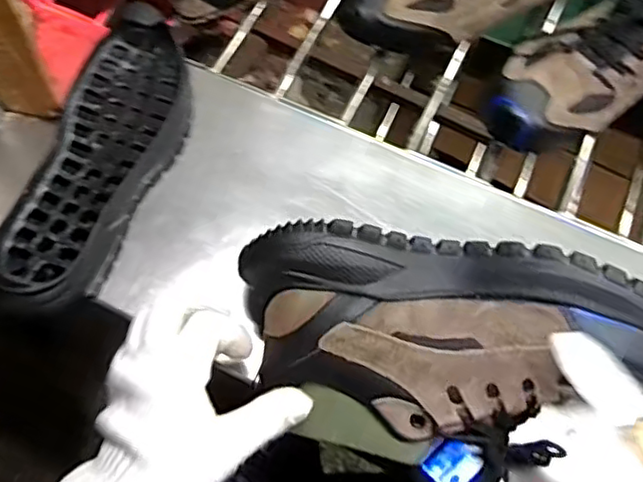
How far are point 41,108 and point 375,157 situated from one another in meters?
0.298

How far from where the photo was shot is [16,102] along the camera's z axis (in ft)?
1.706

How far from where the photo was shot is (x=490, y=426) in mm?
432

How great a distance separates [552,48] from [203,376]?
1.381 ft

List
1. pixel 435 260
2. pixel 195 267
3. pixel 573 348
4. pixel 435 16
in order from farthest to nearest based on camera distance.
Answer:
pixel 435 16 → pixel 195 267 → pixel 435 260 → pixel 573 348

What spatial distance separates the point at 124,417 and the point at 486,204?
13.29 inches

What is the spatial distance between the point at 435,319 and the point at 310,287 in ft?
0.265

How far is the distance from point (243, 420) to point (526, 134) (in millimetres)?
338

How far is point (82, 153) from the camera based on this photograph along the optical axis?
0.520 meters

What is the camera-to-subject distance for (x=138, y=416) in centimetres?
39.7

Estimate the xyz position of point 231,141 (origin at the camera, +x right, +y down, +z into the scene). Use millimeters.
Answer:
(-81, -90, 562)

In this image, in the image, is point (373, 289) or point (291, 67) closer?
point (373, 289)

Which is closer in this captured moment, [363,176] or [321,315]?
[321,315]

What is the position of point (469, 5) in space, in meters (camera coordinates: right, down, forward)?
(0.138, -0.224, 0.611)

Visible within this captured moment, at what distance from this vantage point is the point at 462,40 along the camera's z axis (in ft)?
2.101

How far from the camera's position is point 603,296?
0.419 meters

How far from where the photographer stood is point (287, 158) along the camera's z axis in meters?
0.558

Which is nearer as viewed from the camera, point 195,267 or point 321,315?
point 321,315

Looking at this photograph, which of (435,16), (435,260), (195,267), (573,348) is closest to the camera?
(573,348)

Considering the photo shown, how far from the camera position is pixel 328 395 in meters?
0.434

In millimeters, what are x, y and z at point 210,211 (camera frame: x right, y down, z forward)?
(-95, -26, 535)

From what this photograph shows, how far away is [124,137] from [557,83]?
37.7cm

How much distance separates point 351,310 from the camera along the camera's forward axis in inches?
16.83
